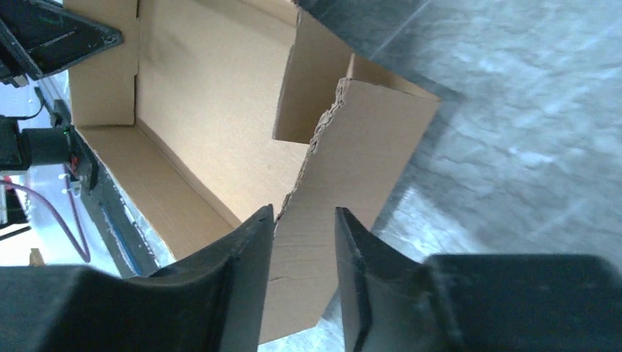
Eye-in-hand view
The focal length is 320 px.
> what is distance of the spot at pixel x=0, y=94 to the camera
26.8 in.
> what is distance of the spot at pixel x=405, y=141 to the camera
6.4 in.
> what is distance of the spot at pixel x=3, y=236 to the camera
58.9 in.
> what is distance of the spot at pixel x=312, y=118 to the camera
6.7 in.
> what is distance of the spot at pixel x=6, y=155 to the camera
18.1 in.
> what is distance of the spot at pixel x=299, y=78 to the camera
6.0 in.
